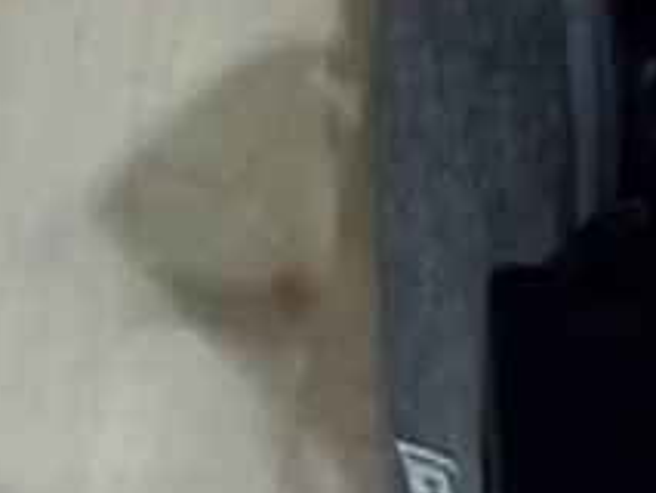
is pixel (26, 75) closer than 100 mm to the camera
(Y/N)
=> N
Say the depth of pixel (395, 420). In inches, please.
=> That's 9.9 in.
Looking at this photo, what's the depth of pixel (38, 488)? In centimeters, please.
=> Depth: 28.9 cm.
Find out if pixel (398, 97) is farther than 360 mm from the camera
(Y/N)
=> N
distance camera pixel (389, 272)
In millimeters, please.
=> Approximately 243 mm.
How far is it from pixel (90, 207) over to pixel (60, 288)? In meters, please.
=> I get 0.021 m.
